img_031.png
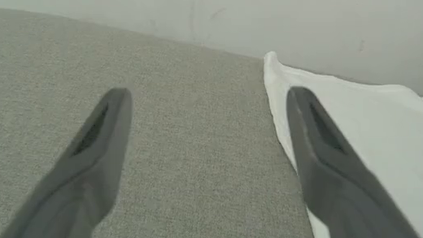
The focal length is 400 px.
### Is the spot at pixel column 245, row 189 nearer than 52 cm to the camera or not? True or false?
true

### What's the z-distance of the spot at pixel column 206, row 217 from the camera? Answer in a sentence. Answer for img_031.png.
The spot at pixel column 206, row 217 lies at roughly 26.5 cm from the camera.

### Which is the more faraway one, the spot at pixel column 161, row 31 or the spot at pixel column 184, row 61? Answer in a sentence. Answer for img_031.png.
Seen from the camera, of the spot at pixel column 161, row 31 and the spot at pixel column 184, row 61 the further one is the spot at pixel column 161, row 31.

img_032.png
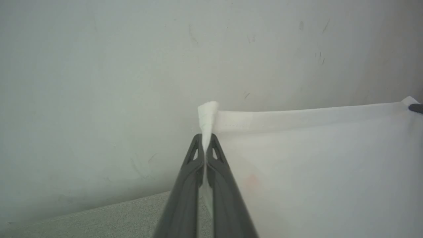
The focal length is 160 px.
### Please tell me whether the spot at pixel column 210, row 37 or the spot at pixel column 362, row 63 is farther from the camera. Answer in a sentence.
Of the spot at pixel column 210, row 37 and the spot at pixel column 362, row 63, the one with the larger depth is the spot at pixel column 362, row 63.

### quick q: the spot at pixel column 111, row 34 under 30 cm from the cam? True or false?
true

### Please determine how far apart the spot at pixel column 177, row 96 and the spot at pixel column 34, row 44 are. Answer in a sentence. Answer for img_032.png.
The segment joining the spot at pixel column 177, row 96 and the spot at pixel column 34, row 44 has a length of 17.3 cm.

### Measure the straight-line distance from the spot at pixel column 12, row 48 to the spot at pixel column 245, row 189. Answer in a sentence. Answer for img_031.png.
Going straight from the spot at pixel column 12, row 48 to the spot at pixel column 245, row 189 covers 26.8 cm.

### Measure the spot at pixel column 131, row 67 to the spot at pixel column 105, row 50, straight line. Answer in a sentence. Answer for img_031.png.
The distance from the spot at pixel column 131, row 67 to the spot at pixel column 105, row 50 is 4.0 cm.

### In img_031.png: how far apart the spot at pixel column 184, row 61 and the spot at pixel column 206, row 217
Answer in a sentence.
The segment joining the spot at pixel column 184, row 61 and the spot at pixel column 206, row 217 has a length of 19.0 cm.

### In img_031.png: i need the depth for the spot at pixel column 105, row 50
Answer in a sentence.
The scene depth at the spot at pixel column 105, row 50 is 40.7 cm.

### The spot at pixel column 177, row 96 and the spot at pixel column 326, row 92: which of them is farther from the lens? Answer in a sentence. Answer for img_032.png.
Checking the spot at pixel column 177, row 96 against the spot at pixel column 326, row 92, the farther from the camera turns out to be the spot at pixel column 326, row 92.

